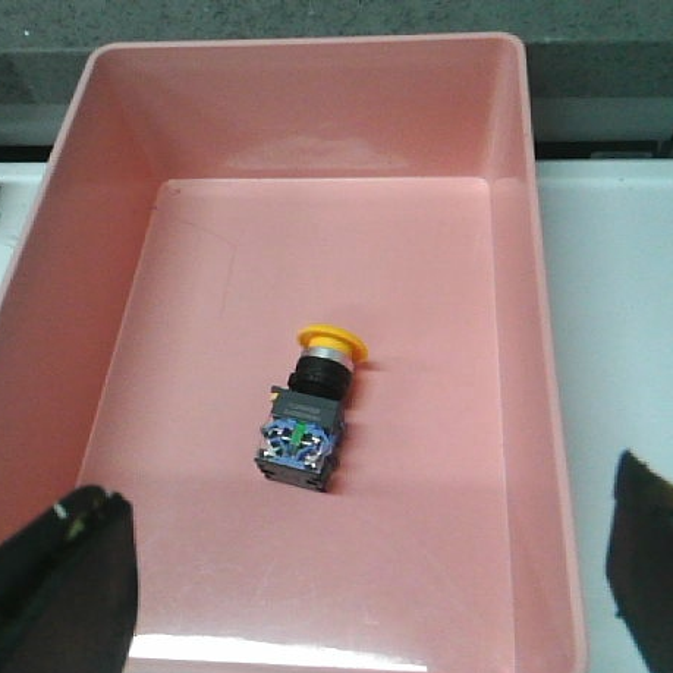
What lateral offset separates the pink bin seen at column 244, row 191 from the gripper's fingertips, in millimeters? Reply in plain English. With respect to the gripper tips, the lateral displacement of the pink bin seen at column 244, row 191 is 76 mm to the left.
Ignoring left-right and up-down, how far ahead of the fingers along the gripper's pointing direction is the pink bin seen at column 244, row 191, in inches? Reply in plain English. The remaining forward travel before the fingers are even with the pink bin seen at column 244, row 191 is 14.8 in.
